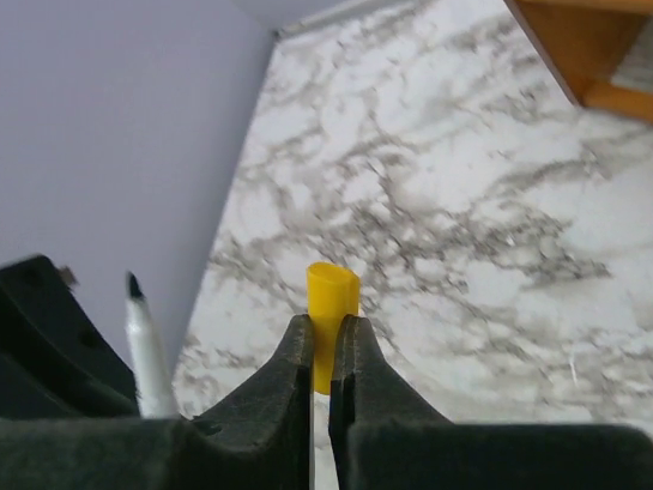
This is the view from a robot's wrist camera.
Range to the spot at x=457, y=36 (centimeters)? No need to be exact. About 57 cm.
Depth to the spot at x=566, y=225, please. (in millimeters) Approximately 417 mm.
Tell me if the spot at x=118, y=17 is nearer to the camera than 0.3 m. No.
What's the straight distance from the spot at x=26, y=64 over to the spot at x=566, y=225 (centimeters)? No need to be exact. approx 63 cm
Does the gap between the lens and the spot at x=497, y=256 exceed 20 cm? Yes.
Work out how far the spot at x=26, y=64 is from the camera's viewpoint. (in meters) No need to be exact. It's 0.64 m away.
